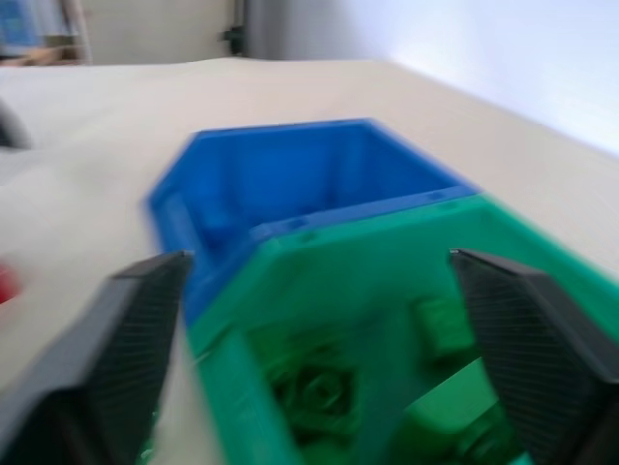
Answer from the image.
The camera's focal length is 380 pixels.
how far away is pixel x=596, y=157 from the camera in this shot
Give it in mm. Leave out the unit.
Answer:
518
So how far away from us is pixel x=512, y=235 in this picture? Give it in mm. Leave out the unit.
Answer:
203
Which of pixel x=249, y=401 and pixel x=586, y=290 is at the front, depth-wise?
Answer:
pixel x=249, y=401
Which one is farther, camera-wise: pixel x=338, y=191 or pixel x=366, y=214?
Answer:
pixel x=338, y=191
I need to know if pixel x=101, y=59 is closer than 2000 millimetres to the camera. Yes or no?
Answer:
Yes.
